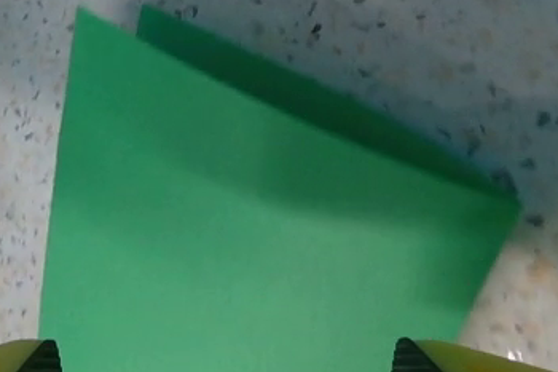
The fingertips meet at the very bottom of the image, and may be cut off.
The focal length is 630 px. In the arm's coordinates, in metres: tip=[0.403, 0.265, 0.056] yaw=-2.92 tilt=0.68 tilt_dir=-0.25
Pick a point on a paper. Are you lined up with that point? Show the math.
Paper: pixel (244, 256)
Where the gripper would land if it went straight down: (346, 279)
Gap right in the picture ≈ -0.025 m
Gap up in the picture ≈ 0.000 m
Picture right, in the arm's axes = (cos(yaw), sin(yaw)) = (cos(-2.92), sin(-2.92)) = (-0.976, -0.220)
Picture up, in the arm's axes = (-sin(yaw), cos(yaw)) = (0.220, -0.976)
Move = gap right * picture right + gap up * picture up = -0.025 * (-0.976, -0.220) + 0.000 * (0.220, -0.976) = (0.024, 0.006) m
New position = tip + move = (0.403, 0.265) + (0.024, 0.006) = (0.427, 0.271) m
Distance to move = sqrt(0.024^2 + 0.006^2) = 0.025 m
Lined up (within 0.02 m)? 0.025 >= 0.02, so no
